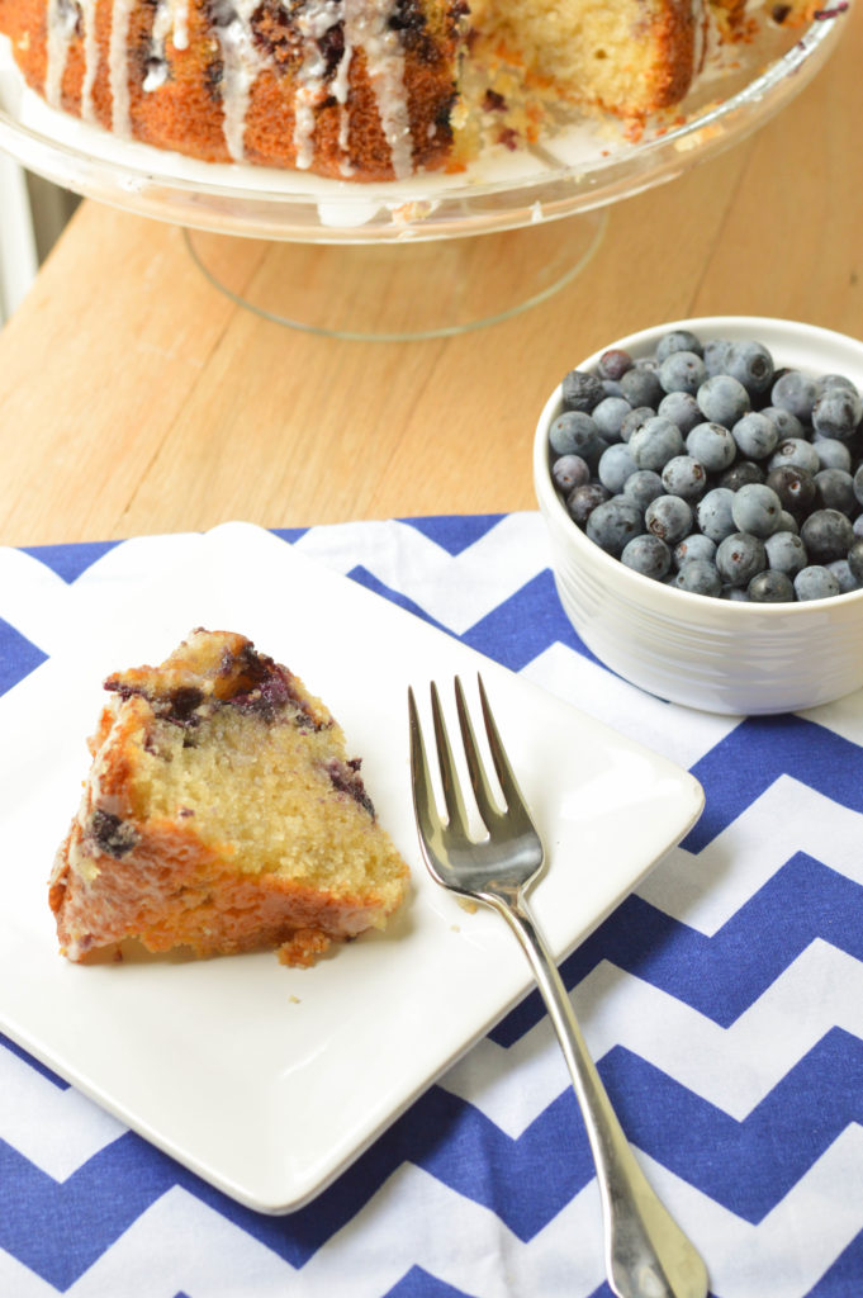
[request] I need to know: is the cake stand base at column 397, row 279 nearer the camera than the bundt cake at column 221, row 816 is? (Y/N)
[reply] N
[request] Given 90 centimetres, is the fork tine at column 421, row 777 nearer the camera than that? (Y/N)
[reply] Y
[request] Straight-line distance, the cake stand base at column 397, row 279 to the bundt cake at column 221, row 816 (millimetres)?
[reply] 294 millimetres
